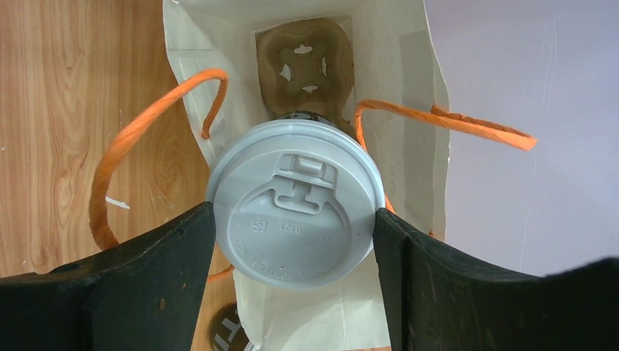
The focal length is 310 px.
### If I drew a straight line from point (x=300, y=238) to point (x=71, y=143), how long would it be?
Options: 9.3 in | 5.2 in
9.3 in

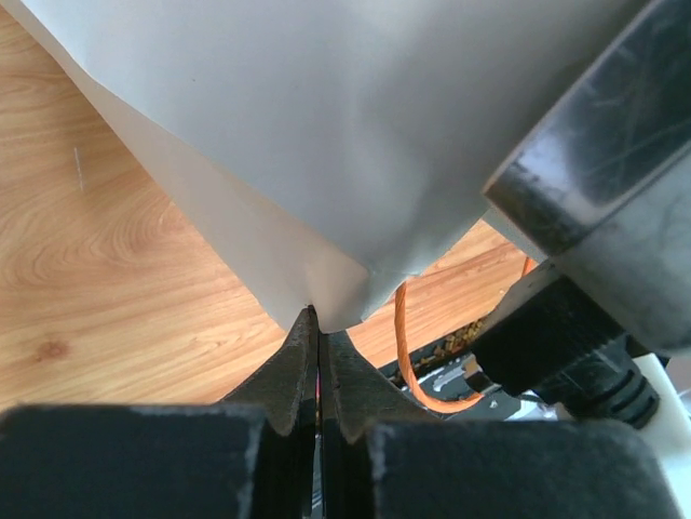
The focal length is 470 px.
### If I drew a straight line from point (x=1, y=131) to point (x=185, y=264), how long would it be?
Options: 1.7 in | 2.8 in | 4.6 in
4.6 in

